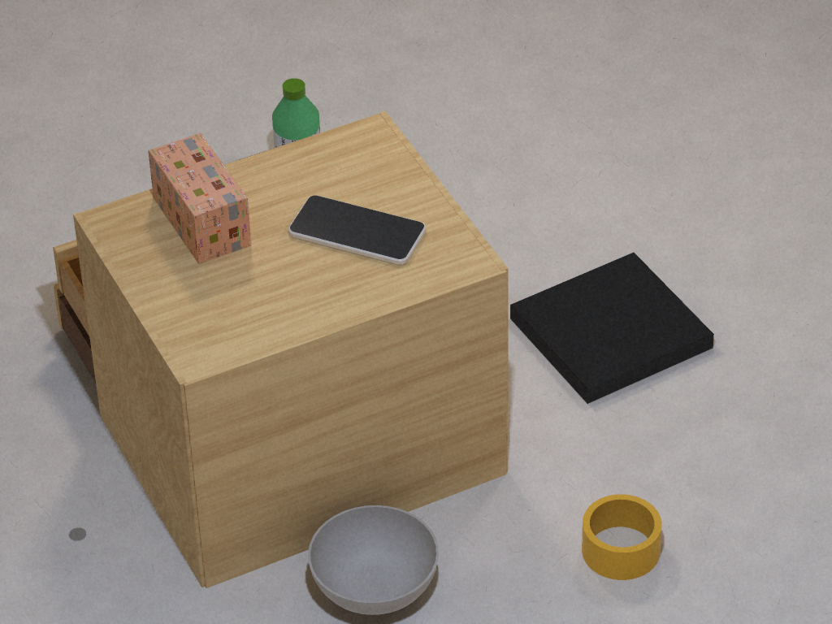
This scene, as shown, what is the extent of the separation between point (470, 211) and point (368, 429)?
0.60 m

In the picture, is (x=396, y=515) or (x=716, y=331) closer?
(x=396, y=515)

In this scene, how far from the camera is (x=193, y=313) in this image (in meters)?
3.25

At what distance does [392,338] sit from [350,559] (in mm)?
301

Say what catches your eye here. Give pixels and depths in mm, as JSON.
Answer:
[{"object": "box", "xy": [200, 197], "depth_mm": 3286}]

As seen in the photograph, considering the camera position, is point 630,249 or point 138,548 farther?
point 630,249

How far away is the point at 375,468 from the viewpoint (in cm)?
340.5

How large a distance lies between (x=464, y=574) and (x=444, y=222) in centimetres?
41.7

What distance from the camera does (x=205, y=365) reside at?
3.19 m

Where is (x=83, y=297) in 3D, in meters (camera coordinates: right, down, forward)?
(-0.408, -0.017, 3.552)

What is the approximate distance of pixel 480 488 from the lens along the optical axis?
350.8 cm

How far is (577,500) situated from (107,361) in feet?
1.93

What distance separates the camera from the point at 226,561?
3.39m

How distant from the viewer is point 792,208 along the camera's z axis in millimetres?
3870

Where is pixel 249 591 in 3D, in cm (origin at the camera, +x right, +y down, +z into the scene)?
(-19.5, 32.8, 339.6)

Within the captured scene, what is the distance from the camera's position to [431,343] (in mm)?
3312

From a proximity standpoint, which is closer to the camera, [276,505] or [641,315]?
[276,505]

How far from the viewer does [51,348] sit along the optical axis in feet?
12.14
